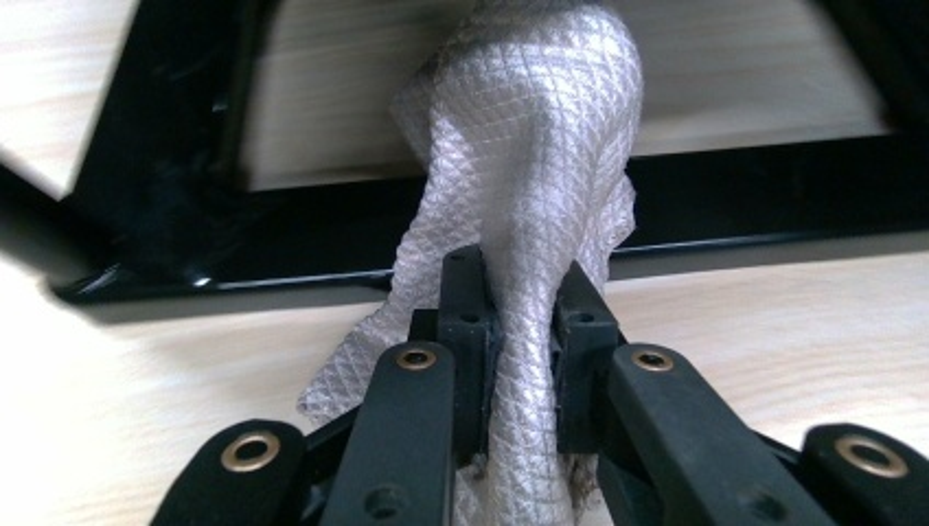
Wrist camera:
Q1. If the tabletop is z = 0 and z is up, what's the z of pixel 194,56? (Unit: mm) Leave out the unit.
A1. 0

